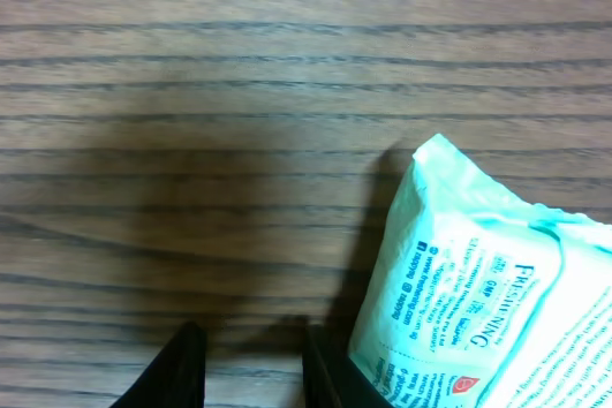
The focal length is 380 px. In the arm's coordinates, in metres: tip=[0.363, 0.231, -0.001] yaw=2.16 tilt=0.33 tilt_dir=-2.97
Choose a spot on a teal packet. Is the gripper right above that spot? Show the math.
Teal packet: at (495, 332)
Spot straight below the gripper: (261, 332)
Offset right in the picture ≈ 0.047 m
Offset up in the picture ≈ 0.009 m
Picture right, in the arm's axes = (cos(yaw), sin(yaw)) = (cos(2.16), sin(2.16)) = (-0.556, 0.831)
Picture up, in the arm's axes = (-sin(yaw), cos(yaw)) = (-0.831, -0.556)
Move = offset right × picture right + offset up × picture up = 0.047 × (-0.556, 0.831) + 0.009 × (-0.831, -0.556) = (-0.034, 0.034) m
Target = tip + move = (0.363, 0.231) + (-0.034, 0.034) = (0.329, 0.265) m
Distance to move = √((-0.034)² + 0.034²) = 0.048 m
Lined up (within 0.02 m)? 0.048 ≥ 0.02, so no
